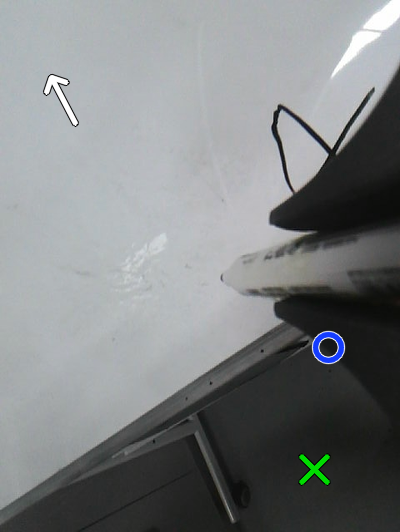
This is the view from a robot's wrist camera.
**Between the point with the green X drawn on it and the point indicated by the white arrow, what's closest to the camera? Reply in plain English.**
The point indicated by the white arrow is the nearer one.

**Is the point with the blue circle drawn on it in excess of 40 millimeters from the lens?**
Yes.

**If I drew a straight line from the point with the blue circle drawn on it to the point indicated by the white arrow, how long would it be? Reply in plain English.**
roughly 246 millimeters

